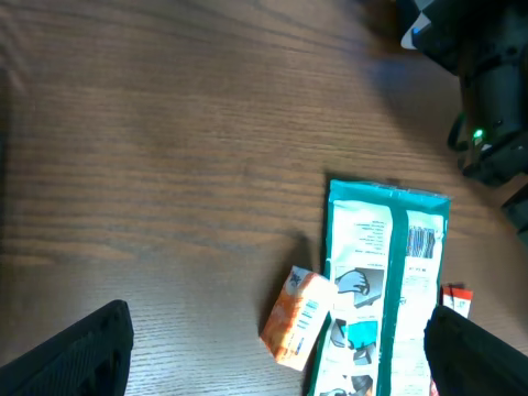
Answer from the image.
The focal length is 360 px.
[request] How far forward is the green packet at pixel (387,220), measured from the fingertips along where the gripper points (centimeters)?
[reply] About 22.8 centimeters.
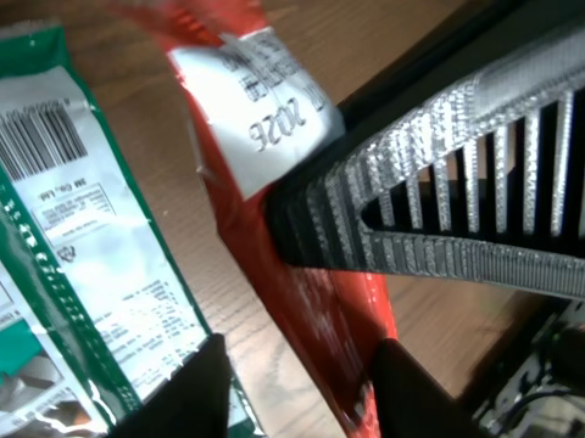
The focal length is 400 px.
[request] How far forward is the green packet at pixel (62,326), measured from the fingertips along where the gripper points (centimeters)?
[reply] About 8.8 centimeters.
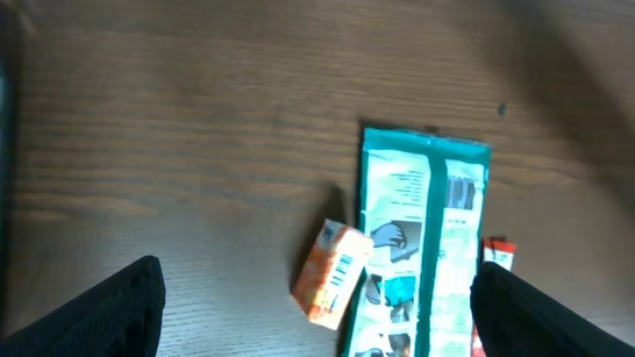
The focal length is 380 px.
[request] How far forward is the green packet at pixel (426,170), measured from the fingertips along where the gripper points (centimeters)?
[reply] About 23.0 centimeters.
